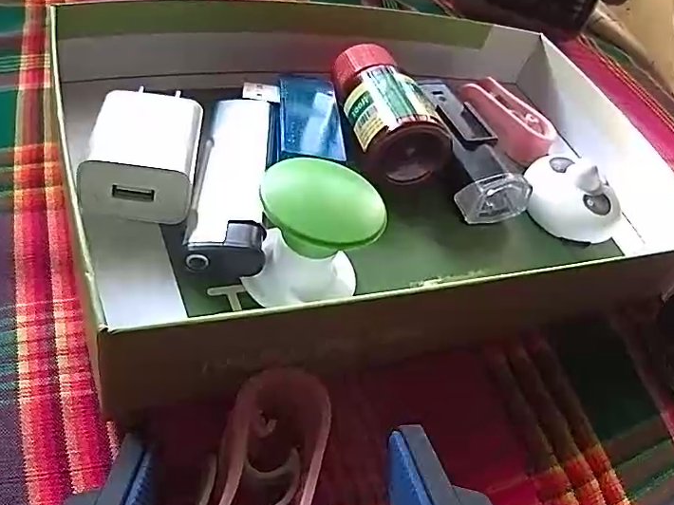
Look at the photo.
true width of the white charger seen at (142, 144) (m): 0.031
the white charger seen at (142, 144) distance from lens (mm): 160
